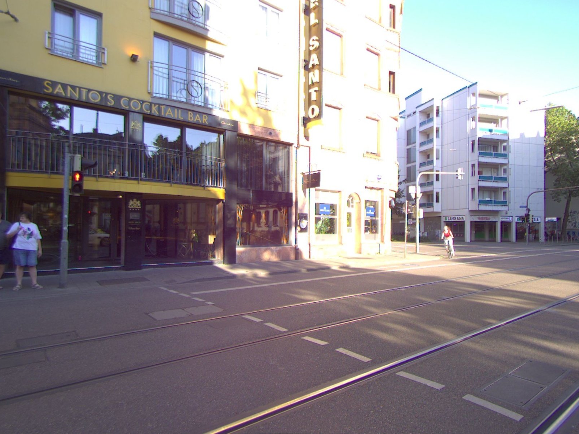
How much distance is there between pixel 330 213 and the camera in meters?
17.8

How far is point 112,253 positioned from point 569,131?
56.1m

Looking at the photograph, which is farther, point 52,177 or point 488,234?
point 488,234

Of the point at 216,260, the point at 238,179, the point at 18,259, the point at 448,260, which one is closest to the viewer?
the point at 18,259

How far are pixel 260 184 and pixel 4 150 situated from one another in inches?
327

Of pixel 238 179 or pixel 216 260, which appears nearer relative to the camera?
pixel 216 260

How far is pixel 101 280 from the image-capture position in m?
9.37

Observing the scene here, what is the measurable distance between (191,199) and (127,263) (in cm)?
582

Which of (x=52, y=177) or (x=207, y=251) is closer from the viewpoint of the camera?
(x=52, y=177)

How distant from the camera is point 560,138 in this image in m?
47.3

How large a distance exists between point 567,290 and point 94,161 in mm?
13353

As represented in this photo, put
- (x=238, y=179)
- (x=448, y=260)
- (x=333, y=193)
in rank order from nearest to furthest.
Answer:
(x=238, y=179) < (x=448, y=260) < (x=333, y=193)

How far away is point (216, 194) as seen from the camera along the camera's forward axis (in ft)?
43.2

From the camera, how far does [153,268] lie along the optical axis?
37.0 ft

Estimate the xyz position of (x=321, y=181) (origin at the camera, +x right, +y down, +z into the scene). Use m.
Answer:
(1.51, -1.62, 16.87)

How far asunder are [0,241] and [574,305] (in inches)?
485

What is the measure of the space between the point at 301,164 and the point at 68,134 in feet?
29.7

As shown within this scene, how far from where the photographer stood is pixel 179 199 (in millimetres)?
16316

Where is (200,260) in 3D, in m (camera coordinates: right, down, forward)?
(-3.24, 1.53, 12.92)

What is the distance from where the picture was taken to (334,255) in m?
16.5

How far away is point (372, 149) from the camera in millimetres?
19642

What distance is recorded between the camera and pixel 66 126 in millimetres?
10503

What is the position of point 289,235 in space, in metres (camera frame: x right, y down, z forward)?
(0.01, 0.77, 15.64)
